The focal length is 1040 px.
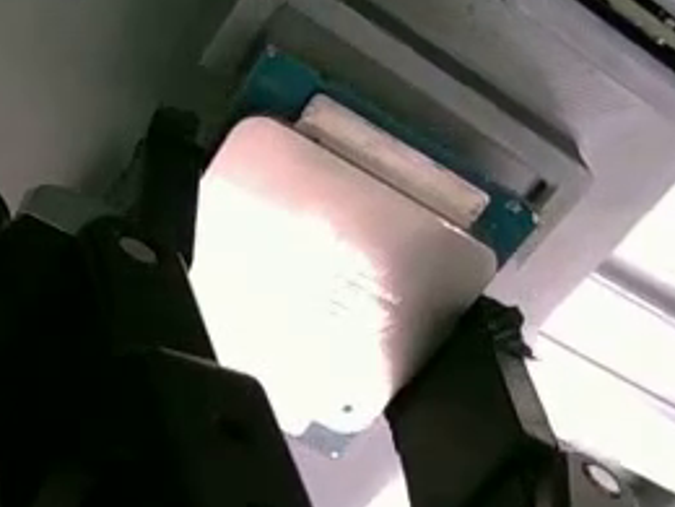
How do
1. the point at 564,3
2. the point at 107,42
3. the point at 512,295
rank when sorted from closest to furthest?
the point at 564,3
the point at 107,42
the point at 512,295

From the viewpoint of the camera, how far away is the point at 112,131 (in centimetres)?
16.3

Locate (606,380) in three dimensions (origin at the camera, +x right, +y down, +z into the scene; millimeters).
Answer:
(50, 24, 197)

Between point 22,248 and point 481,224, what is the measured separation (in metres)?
0.07

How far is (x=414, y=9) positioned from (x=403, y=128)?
0.073 feet

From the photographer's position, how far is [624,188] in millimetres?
170

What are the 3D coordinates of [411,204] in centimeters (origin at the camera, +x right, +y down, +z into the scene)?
(1.0, -0.6, 14.0)

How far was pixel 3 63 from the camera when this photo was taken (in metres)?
0.16

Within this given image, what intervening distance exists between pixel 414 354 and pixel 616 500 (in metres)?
0.04

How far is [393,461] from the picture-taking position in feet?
0.65

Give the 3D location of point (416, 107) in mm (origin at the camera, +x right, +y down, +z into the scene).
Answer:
(11, -20, 149)

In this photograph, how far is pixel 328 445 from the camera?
0.16 m

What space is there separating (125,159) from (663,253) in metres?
0.09

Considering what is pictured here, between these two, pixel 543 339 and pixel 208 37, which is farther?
pixel 543 339

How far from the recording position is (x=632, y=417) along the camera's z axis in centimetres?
20.2

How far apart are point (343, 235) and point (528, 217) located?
0.03 m

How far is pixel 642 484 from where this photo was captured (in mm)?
211

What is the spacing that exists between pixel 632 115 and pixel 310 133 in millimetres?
56

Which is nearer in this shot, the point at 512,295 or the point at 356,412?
the point at 356,412

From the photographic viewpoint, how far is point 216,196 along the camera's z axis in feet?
0.45

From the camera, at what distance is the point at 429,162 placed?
0.14m

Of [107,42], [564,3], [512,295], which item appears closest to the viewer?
[564,3]

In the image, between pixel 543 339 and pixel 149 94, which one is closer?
pixel 149 94
